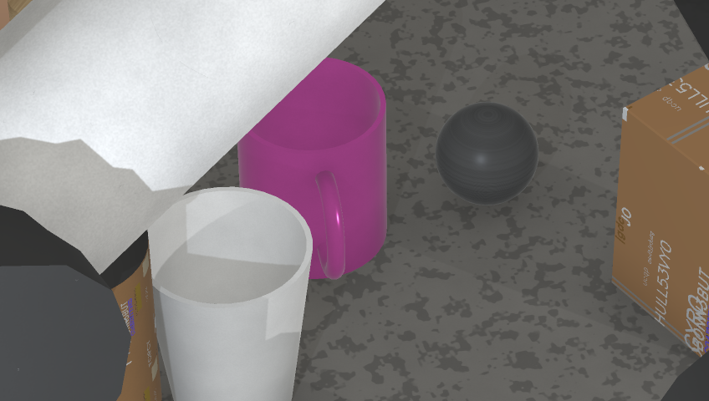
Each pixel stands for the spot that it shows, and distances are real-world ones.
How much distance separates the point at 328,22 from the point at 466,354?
68.0cm

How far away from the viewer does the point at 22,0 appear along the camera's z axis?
1266 millimetres

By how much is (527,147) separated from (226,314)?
0.252 meters

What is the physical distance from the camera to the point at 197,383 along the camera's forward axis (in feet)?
4.757

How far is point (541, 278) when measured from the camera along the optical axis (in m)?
1.564

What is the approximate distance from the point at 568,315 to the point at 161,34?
28.84 inches

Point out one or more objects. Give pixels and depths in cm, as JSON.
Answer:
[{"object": "cup", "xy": [227, 268], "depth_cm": 148.9}]

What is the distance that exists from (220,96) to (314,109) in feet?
2.418

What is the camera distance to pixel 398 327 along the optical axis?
60.57 inches

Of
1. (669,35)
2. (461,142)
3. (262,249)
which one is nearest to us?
(262,249)

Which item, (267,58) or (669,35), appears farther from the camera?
(669,35)

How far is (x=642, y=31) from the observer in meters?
1.721

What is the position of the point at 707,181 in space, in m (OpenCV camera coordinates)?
(0.177, -0.009, 1.441)

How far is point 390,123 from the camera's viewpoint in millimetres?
1662

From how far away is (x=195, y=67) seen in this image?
84.3 cm

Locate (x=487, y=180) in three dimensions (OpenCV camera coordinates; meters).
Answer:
(0.073, -0.011, 1.573)

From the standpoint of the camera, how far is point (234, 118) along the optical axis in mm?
858

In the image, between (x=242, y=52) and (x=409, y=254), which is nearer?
(x=242, y=52)
